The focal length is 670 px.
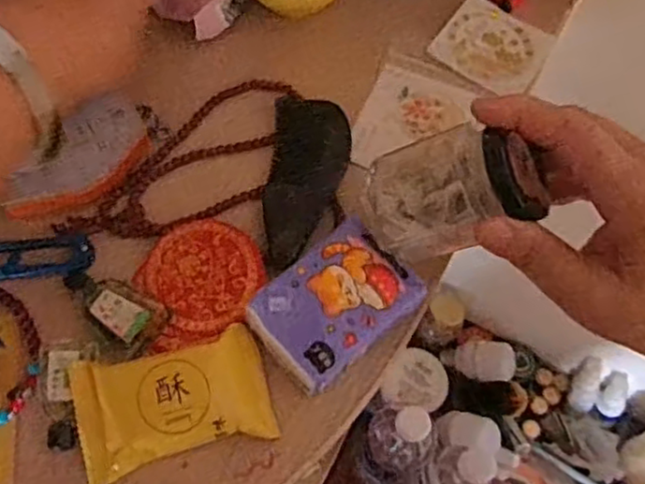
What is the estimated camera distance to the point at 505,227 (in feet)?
0.960

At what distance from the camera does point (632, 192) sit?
27.5cm

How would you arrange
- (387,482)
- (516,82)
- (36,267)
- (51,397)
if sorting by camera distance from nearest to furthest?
(51,397)
(36,267)
(516,82)
(387,482)

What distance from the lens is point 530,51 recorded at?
435 millimetres

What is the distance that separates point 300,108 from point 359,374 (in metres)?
0.158

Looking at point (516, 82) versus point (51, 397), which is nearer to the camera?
point (51, 397)

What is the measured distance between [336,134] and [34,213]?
17.2 centimetres

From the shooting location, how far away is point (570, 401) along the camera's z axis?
0.858m

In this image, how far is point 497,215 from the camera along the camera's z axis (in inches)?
11.56

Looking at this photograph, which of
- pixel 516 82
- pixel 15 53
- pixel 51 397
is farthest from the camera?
pixel 516 82

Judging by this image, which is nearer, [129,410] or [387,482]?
[129,410]

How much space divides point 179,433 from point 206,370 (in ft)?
0.098

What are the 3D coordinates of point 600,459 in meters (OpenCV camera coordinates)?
(0.318, 0.250, 0.822)

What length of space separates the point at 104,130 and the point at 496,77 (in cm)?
24.0

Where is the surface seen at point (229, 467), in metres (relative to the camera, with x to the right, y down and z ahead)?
(-0.043, 0.103, 0.307)

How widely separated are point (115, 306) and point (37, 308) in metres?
0.041

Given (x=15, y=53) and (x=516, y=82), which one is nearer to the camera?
(x=15, y=53)

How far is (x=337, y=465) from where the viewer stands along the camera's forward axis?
782 mm

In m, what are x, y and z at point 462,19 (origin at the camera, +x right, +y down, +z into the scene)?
(0.090, -0.144, 0.438)

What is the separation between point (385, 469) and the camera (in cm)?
78.5

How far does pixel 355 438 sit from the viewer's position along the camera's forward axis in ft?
2.601

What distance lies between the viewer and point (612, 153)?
0.276 metres

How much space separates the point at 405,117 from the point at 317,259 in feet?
0.407
